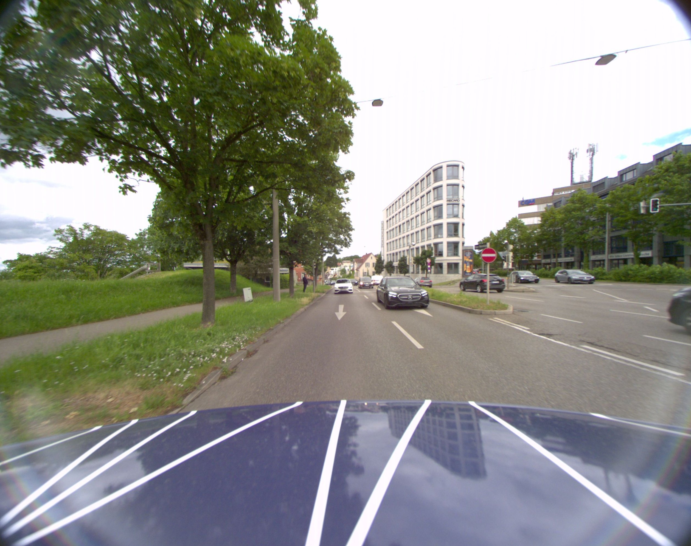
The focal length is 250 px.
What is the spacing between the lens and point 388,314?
35.5 feet

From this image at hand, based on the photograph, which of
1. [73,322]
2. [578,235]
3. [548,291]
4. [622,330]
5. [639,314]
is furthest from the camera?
[578,235]

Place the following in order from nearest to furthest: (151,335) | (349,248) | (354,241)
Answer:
(151,335), (354,241), (349,248)

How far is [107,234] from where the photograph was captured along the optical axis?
4887 centimetres

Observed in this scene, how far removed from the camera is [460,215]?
44.4 m

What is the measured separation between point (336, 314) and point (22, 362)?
8654 millimetres

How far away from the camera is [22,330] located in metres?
6.56

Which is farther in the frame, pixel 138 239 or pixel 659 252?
pixel 138 239

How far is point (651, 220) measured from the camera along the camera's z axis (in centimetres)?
3012

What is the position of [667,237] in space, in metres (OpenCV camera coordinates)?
(34.40, -3.75, 26.90)

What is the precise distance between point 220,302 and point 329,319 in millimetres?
9177

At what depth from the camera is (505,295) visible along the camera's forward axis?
17718 millimetres

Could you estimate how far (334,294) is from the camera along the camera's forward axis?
23203 millimetres

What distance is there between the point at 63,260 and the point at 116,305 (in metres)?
47.4

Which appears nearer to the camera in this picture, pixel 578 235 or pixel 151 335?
pixel 151 335

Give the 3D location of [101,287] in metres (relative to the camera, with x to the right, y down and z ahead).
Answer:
(-11.19, 0.64, 11.40)

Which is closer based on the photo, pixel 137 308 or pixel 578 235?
pixel 137 308

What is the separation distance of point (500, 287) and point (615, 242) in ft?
131

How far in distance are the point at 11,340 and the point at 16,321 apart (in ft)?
3.47

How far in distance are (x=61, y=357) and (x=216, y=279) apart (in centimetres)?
1992

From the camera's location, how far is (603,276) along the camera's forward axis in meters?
30.1

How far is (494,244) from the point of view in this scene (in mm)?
77861

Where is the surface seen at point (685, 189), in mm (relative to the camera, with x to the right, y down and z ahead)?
(32183, -7867, 23956)
